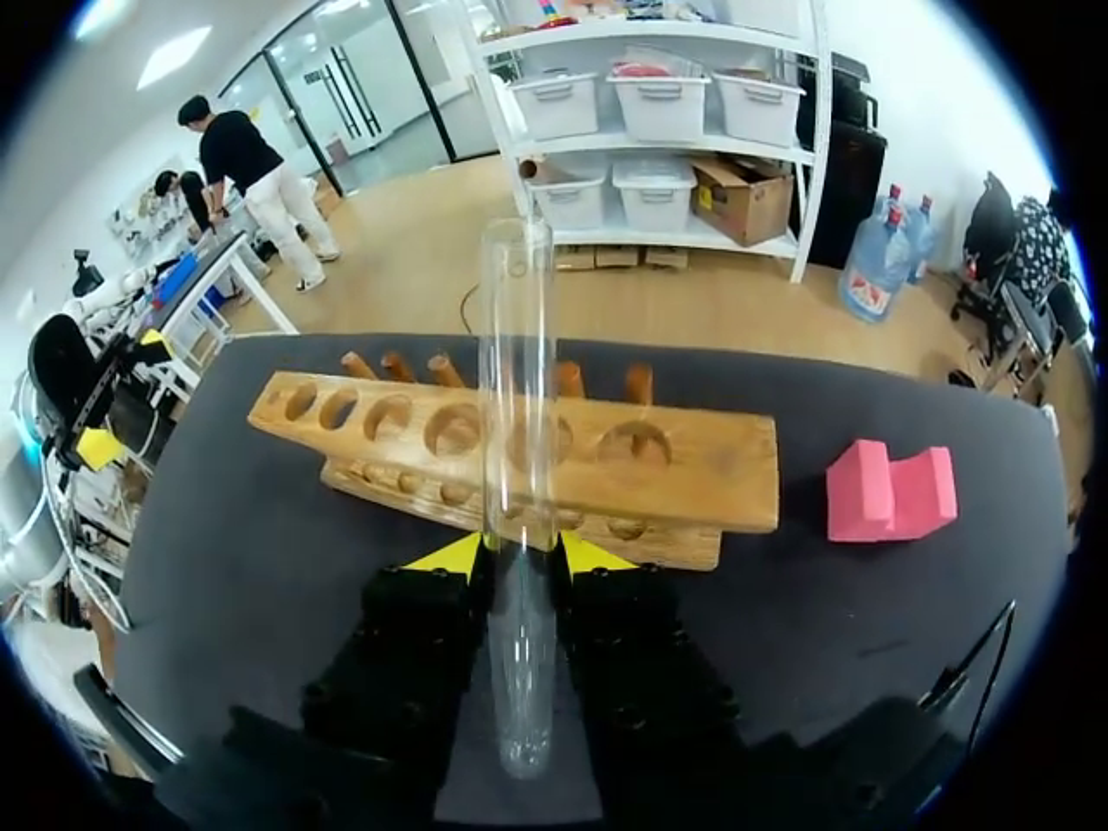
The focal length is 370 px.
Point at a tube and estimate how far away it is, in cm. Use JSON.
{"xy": [513, 615], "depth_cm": 9.7}
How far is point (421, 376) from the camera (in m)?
0.26
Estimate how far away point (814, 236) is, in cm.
109.0
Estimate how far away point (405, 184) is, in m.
2.85
